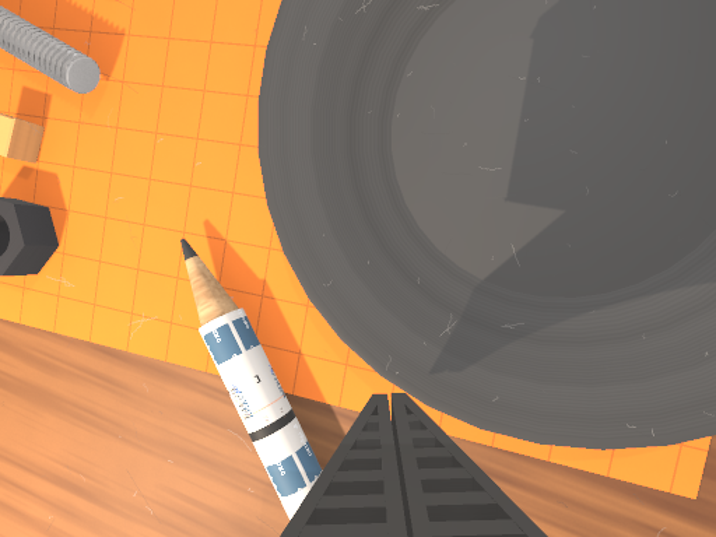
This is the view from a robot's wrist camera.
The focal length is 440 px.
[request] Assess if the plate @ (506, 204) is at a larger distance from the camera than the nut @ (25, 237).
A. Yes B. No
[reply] B
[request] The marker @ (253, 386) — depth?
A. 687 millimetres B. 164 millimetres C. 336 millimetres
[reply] B
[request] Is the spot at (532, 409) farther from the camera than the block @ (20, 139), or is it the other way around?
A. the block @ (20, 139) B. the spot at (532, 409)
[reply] A
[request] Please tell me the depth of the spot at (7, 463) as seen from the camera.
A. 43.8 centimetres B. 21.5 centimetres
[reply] B
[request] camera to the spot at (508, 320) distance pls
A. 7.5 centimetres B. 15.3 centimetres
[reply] B
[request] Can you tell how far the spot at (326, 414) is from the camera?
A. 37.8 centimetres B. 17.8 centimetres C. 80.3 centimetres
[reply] B
